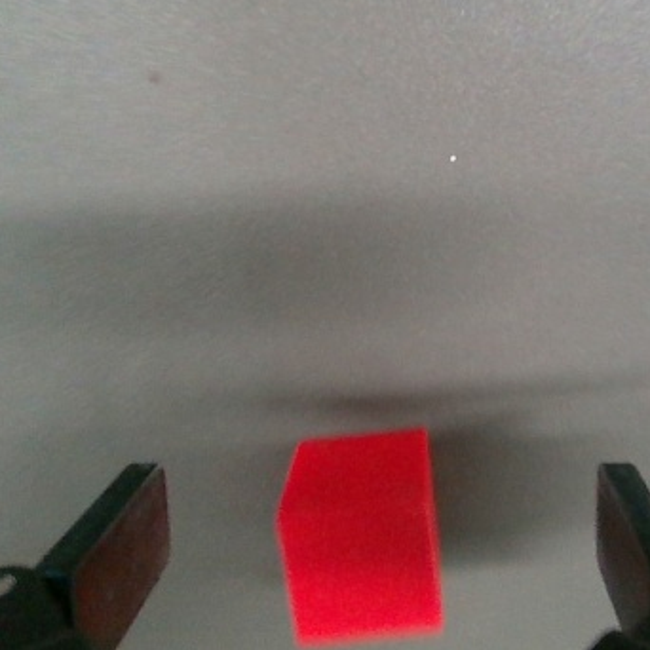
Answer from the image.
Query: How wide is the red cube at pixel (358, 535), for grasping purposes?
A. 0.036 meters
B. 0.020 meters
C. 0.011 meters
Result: A
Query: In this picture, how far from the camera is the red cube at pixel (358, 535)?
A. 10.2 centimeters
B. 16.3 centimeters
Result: B
